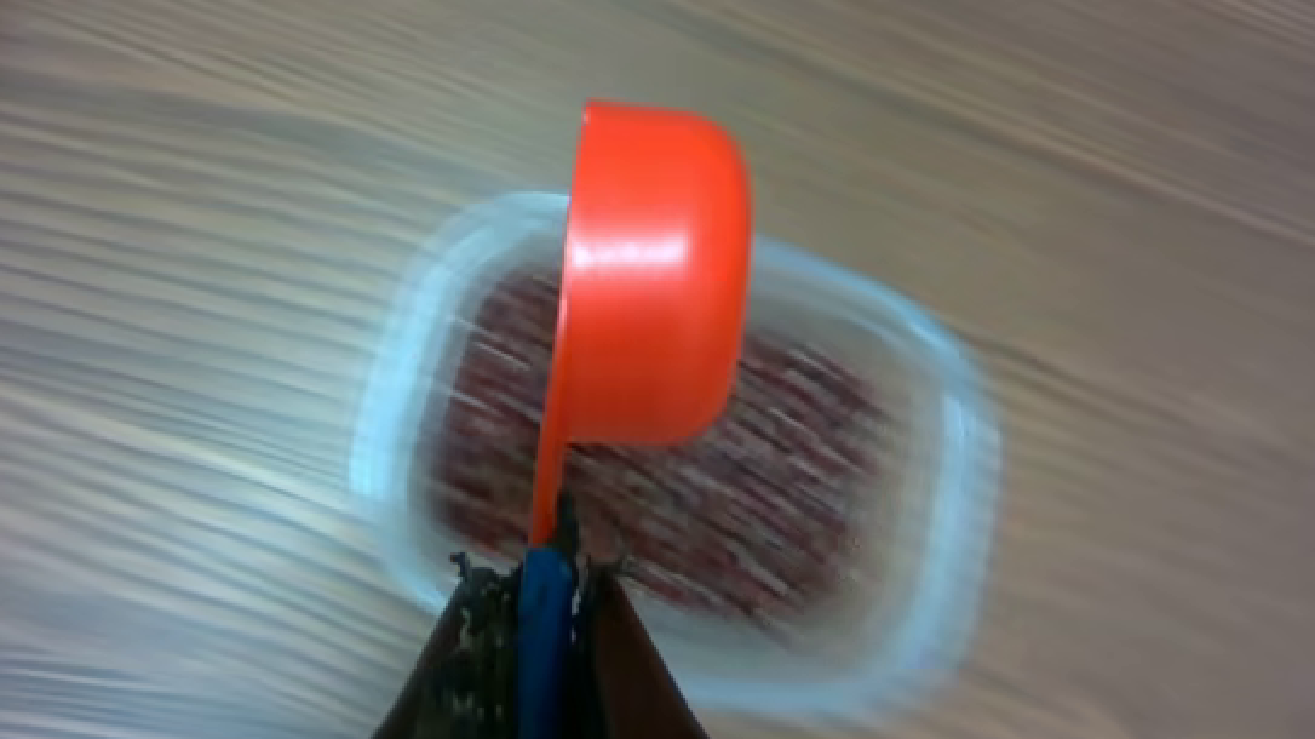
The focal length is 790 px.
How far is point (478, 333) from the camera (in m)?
0.237
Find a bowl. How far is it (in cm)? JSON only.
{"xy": [853, 655], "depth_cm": 20.8}
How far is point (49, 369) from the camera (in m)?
0.254
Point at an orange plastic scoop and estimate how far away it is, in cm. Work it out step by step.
Position in the image: (655, 265)
Edge pixels: (557, 321), (739, 344)
Size in pixels = √((739 − 557)² + (344 − 321)²) = 183 px
True size ≈ 3.0 cm
Distance from the camera = focal length × true size / size in pixels = 790 × 3.0 / 183 = 13.0 cm
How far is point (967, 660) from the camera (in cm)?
27.7
